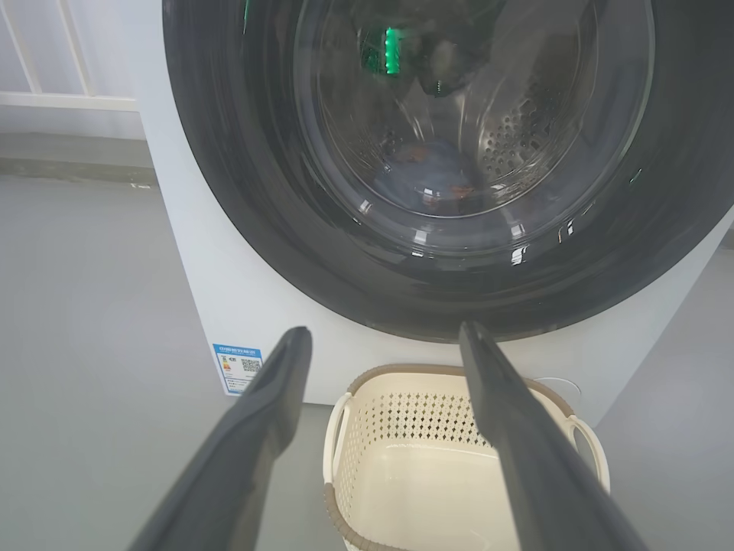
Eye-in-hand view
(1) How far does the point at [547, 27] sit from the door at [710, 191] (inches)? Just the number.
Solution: 7.7
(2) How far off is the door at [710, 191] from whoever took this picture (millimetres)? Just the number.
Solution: 289
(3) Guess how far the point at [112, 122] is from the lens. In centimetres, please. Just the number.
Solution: 131.3
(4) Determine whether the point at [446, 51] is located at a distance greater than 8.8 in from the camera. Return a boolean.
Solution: True
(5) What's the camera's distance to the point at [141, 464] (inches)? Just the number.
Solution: 20.6
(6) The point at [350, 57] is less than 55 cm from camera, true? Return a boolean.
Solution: True
